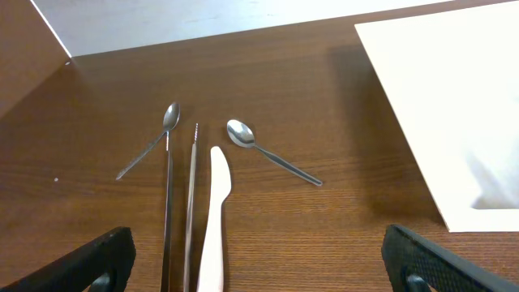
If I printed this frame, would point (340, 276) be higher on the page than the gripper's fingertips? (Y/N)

N.

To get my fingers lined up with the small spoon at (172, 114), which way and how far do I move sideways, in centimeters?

Left: 12.7 centimeters.

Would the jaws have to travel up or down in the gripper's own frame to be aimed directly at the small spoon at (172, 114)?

Down.

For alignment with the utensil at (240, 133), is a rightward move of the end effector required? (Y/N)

N.

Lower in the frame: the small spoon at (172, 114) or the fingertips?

The fingertips.

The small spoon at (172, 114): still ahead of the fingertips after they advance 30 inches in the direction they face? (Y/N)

N.

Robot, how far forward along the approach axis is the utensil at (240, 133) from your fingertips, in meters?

0.230 meters.

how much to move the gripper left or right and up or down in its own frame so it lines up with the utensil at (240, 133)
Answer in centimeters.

Left: 2.5 centimeters; down: 5.6 centimeters.

